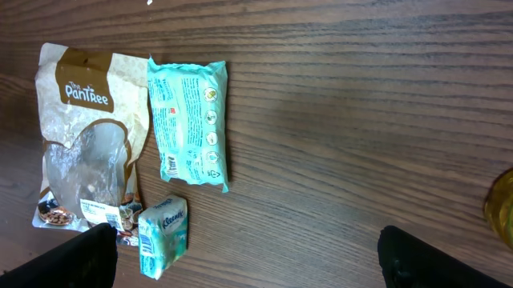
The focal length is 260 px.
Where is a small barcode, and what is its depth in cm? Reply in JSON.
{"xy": [113, 217], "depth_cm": 29.4}
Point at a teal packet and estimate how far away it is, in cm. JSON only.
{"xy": [186, 85], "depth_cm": 22.5}
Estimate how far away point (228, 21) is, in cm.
22.8
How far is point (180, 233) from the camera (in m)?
0.29
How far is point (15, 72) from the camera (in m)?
0.33
